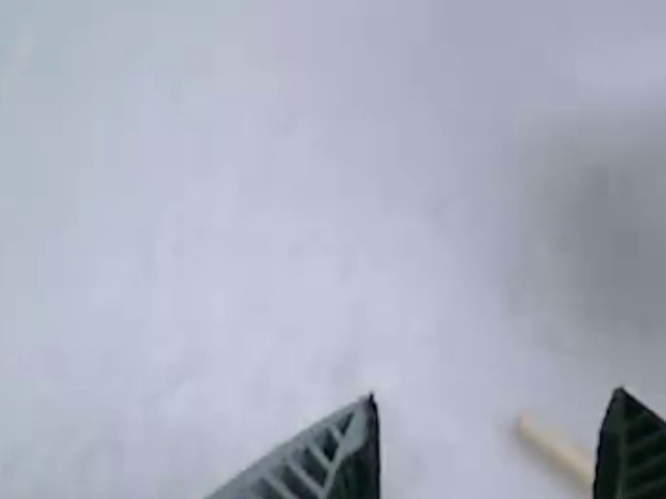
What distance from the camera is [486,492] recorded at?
18.7cm

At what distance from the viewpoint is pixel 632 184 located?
0.214 metres

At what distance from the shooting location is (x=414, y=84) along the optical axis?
0.834 feet

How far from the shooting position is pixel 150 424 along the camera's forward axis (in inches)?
8.56

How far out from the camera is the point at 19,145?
286mm

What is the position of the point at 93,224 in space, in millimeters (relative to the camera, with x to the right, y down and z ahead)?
(-69, -7, 256)

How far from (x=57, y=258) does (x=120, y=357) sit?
1.62 inches

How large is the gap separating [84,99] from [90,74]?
0.013 meters

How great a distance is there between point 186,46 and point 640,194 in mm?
161

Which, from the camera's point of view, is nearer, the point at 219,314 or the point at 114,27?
the point at 219,314

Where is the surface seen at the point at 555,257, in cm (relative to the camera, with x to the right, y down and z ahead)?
(5.5, 0.2, 21.0)

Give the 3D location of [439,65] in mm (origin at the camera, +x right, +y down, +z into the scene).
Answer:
(32, -55, 256)

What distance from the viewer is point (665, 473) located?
0.365 feet

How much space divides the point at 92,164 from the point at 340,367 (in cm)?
11.1

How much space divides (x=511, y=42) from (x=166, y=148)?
0.109 m

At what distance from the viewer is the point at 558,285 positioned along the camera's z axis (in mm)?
206

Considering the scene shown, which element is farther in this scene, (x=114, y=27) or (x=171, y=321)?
(x=114, y=27)

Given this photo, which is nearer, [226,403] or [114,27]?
[226,403]

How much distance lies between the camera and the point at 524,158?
227 mm

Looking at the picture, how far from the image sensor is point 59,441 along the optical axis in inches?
8.73

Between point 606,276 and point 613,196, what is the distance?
23mm
